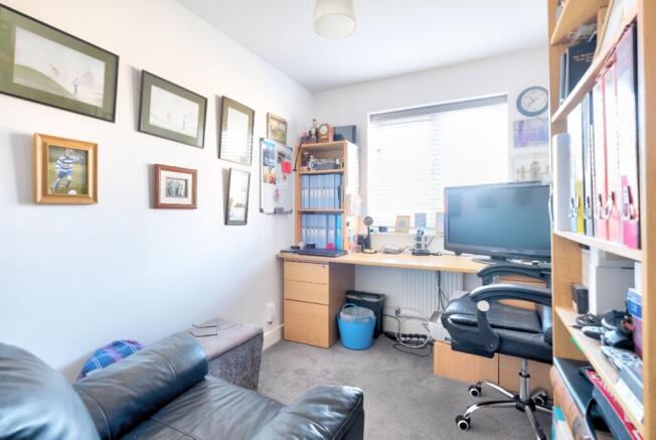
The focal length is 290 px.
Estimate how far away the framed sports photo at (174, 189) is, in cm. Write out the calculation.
Edges: (174, 166), (174, 209)
Actual span ≈ 24.8 cm
Span in pixels = 209 - 166 = 43 px
Distance = focal length × actual span / span in pixels = 290 × 24.8 / 43 = 167.3 cm
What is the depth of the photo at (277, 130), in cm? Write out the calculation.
Edges: (267, 113), (285, 144)
Actual span ≈ 31.1 cm
Span in pixels = √((285 - 267)² + (144 - 113)²) = 36 px
Distance = focal length × actual span / span in pixels = 290 × 31.1 / 36 = 250.5 cm
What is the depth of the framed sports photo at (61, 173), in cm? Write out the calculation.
Edges: (65, 137), (65, 205)
Actual span ≈ 28.5 cm
Span in pixels = 205 - 137 = 68 px
Distance = focal length × actual span / span in pixels = 290 × 28.5 / 68 = 121.5 cm
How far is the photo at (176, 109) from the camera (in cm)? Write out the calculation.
Edges: (139, 100), (206, 118)
Actual span ≈ 39.3 cm
Span in pixels = √((206 - 139)² + (118 - 100)²) = 69 px
Distance = focal length × actual span / span in pixels = 290 × 39.3 / 69 = 165.2 cm
